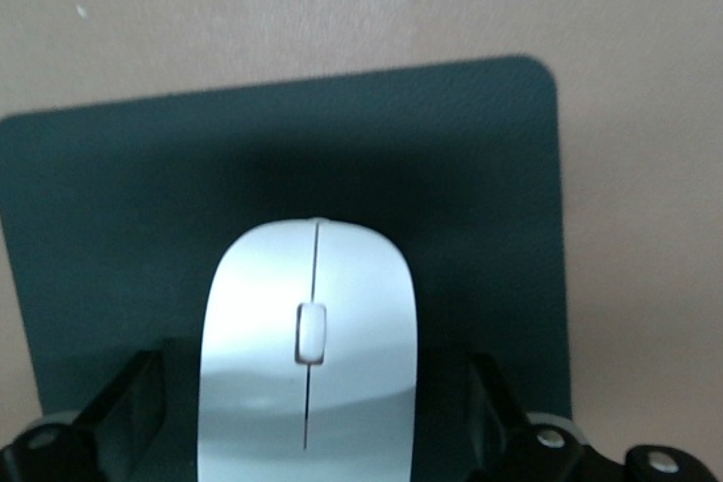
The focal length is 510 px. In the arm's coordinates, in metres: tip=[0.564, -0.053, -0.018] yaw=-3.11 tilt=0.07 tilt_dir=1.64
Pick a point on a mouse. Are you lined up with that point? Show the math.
Mouse: at (307, 393)
Going straight down, the gripper lands at: (315, 364)
Error right in the picture ≈ 0.000 m
Error up in the picture ≈ 0.009 m (as if seen from straight overhead; perspective puts the point's pixel below the landing spot)
Picture right, in the arm's axes = (cos(yaw), sin(yaw)) = (cos(-3.11), sin(-3.11)) = (-1.000, -0.032)
Picture up, in the arm's axes = (-sin(yaw), cos(yaw)) = (0.032, -1.000)
Move = error right * picture right + error up * picture up = 0.000 * (-1.000, -0.032) + 0.009 * (0.032, -1.000) = (0.000, -0.009) m
New position = tip + move = (0.564, -0.053) + (0.000, -0.009) = (0.564, -0.062) m
Distance to move = sqrt(0.000^2 + (-0.009)^2) = 0.009 m
Lined up (within 0.02 m)? 0.009 < 0.02, so yes
